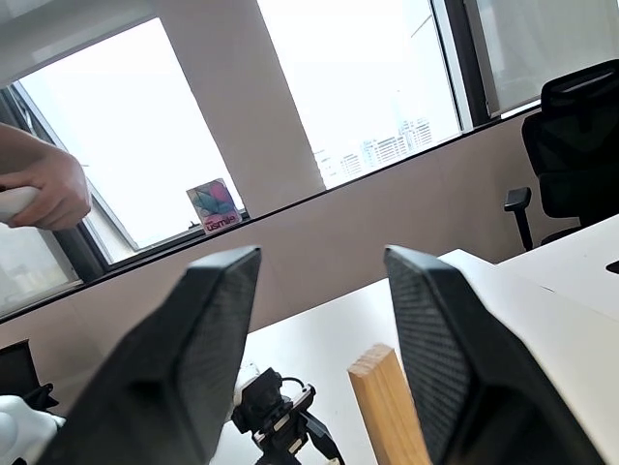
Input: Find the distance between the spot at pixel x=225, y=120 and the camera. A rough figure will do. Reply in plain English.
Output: From the viewpoint of this photo, the spot at pixel x=225, y=120 is 1.7 m away.
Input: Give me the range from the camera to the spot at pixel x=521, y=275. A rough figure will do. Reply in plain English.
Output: The spot at pixel x=521, y=275 is at a depth of 0.7 m.
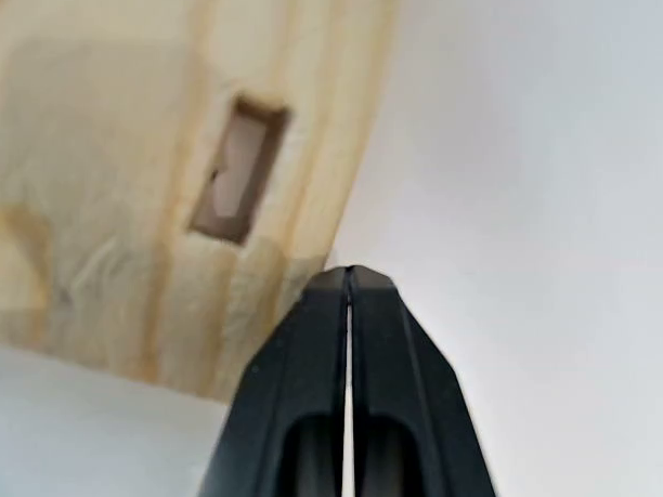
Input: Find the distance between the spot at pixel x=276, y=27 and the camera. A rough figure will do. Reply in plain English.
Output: From the viewpoint of this photo, the spot at pixel x=276, y=27 is 0.1 m away.
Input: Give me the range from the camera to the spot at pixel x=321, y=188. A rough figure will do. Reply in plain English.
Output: The spot at pixel x=321, y=188 is at a depth of 0.1 m.
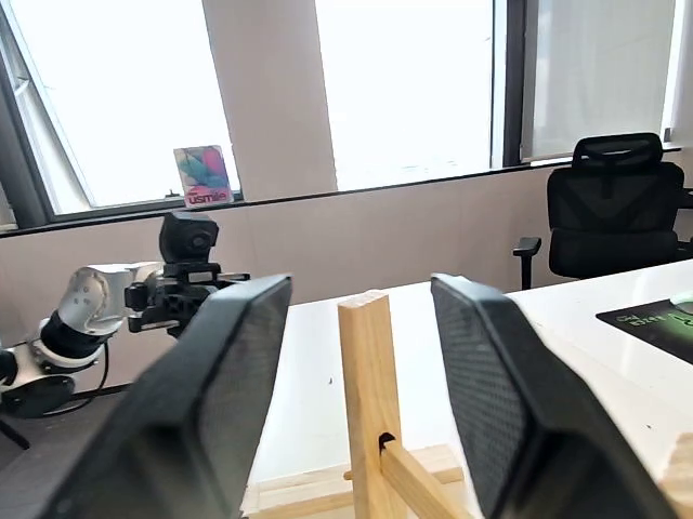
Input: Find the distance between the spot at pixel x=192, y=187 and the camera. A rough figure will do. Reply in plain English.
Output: From the viewpoint of this photo, the spot at pixel x=192, y=187 is 1.7 m away.
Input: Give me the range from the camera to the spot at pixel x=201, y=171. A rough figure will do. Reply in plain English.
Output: The spot at pixel x=201, y=171 is at a depth of 1.7 m.
